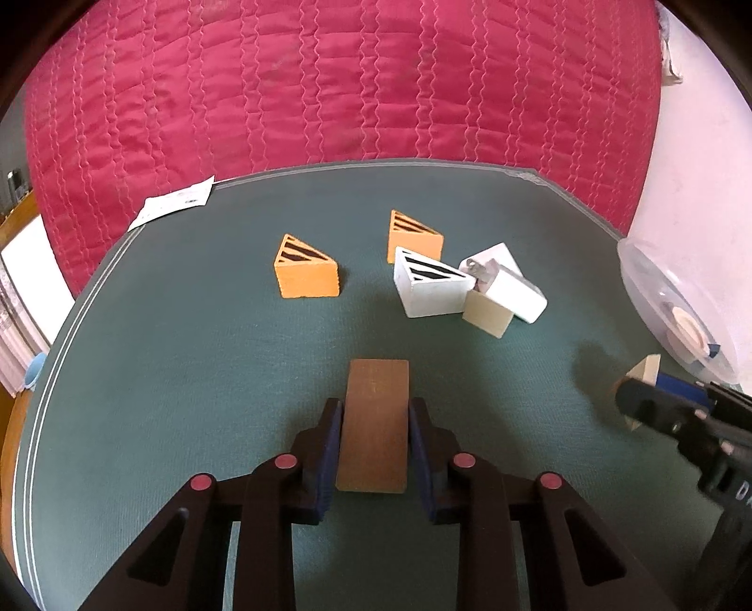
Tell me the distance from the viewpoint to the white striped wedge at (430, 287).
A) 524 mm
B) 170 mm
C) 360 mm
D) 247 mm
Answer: B) 170 mm
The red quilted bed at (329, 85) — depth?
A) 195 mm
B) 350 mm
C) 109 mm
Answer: B) 350 mm
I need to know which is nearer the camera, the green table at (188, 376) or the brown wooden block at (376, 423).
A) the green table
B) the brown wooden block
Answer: B) the brown wooden block
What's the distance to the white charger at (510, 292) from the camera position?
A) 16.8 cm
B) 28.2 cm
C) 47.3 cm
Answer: A) 16.8 cm
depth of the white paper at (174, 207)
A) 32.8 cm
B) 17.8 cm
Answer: A) 32.8 cm
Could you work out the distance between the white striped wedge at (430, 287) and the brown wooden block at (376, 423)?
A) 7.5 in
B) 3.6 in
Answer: B) 3.6 in
